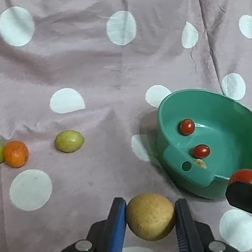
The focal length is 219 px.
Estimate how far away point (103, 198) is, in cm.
29.0
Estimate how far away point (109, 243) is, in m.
0.080
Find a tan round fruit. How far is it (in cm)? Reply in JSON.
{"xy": [150, 216], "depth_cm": 10.4}
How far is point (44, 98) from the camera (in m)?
0.355
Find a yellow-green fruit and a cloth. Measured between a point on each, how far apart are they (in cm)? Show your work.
Yellow-green fruit: pixel (69, 141), depth ≈ 31.6 cm
Cloth: pixel (81, 60), depth ≈ 36.4 cm
Difference across the image ≈ 15.3 cm
Depth difference = 36.4 − 31.6 = 4.8 cm
Distance = √(difference across the image² + depth difference²) = √(15.3² + 4.8²) = 16.0 cm
